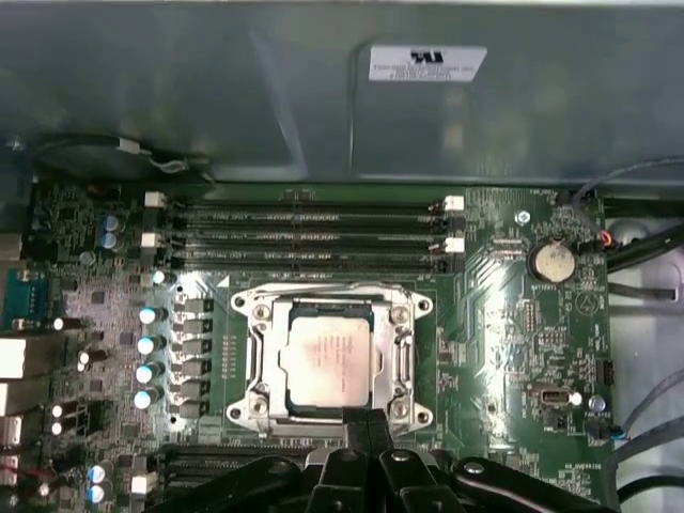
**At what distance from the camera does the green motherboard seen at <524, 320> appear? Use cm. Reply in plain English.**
Relative to the camera, the green motherboard seen at <524, 320> sits at a depth of 21.6 cm.

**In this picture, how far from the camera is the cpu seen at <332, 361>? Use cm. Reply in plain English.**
The camera sees the cpu seen at <332, 361> at a depth of 20.7 cm.

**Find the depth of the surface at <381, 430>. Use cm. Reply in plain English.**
The surface at <381, 430> lies at roughly 13.8 cm from the camera.

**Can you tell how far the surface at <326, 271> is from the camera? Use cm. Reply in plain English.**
In this image, the depth of the surface at <326, 271> is roughly 21.7 cm.

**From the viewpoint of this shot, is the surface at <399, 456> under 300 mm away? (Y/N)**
Y

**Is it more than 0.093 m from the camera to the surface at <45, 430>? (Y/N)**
Y

